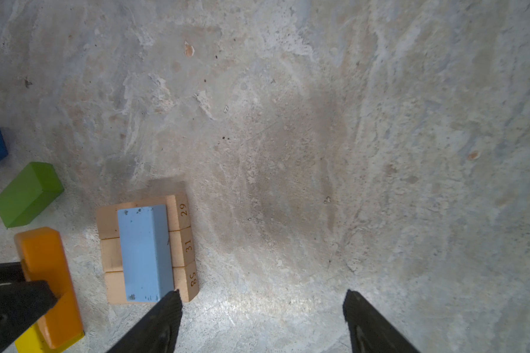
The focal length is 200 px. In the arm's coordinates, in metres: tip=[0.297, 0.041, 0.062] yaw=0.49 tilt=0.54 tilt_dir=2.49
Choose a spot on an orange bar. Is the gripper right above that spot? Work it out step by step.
Orange bar: at (38, 244)
Going straight down, the gripper lands at: (277, 264)
Error right in the picture ≈ -0.143 m
Error up in the picture ≈ 0.019 m
Picture right, in the arm's axes = (cos(yaw), sin(yaw)) = (cos(0.49), sin(0.49)) = (0.882, 0.471)
Picture up, in the arm's axes = (-sin(yaw), cos(yaw)) = (-0.471, 0.882)
Move = error right × picture right + error up × picture up = -0.143 × (0.882, 0.471) + 0.019 × (-0.471, 0.882) = (-0.135, -0.051) m
Target = tip + move = (0.297, 0.041) + (-0.135, -0.051) = (0.162, -0.010) m
Distance to move = √((-0.135)² + (-0.051)²) = 0.144 m
Lined up (within 0.02 m)? 0.144 ≥ 0.02, so no
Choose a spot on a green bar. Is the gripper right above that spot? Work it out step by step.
Green bar: at (36, 187)
Going straight down, the gripper lands at: (277, 264)
Error right in the picture ≈ -0.210 m
Error up in the picture ≈ 0.054 m
Picture right, in the arm's axes = (cos(yaw), sin(yaw)) = (cos(0.49), sin(0.49)) = (0.882, 0.471)
Picture up, in the arm's axes = (-sin(yaw), cos(yaw)) = (-0.471, 0.882)
Move = error right × picture right + error up × picture up = -0.210 × (0.882, 0.471) + 0.054 × (-0.471, 0.882) = (-0.211, -0.051) m
Target = tip + move = (0.297, 0.041) + (-0.211, -0.051) = (0.086, -0.010) m
Distance to move = √((-0.211)² + (-0.051)²) = 0.217 m
Lined up (within 0.02 m)? 0.217 ≥ 0.02, so no
